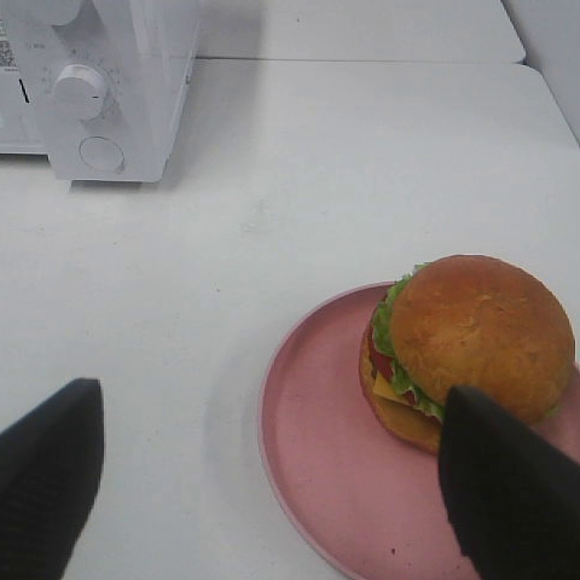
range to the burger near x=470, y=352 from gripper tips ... 21 centimeters.
